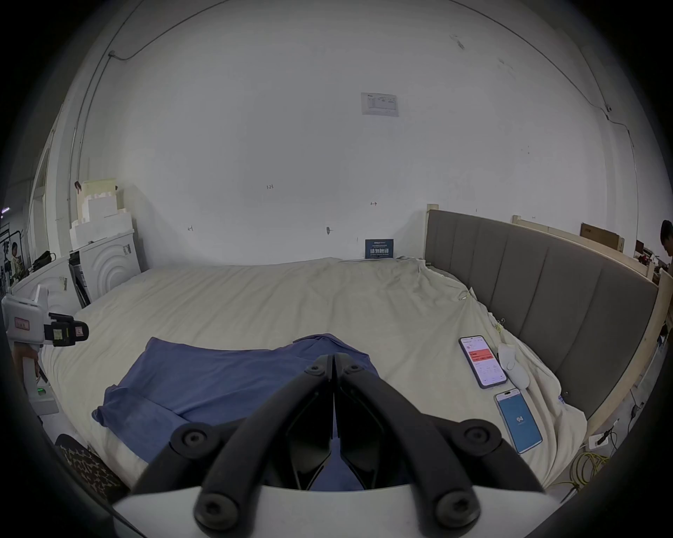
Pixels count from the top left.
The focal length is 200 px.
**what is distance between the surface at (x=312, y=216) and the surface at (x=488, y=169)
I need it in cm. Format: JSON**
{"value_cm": 125.7}

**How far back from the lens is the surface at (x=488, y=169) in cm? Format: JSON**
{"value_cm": 100.4}

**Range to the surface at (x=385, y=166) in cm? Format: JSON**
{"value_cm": 104.1}

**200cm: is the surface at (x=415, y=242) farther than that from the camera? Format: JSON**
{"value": false}

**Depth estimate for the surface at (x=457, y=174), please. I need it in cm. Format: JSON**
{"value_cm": 103.6}

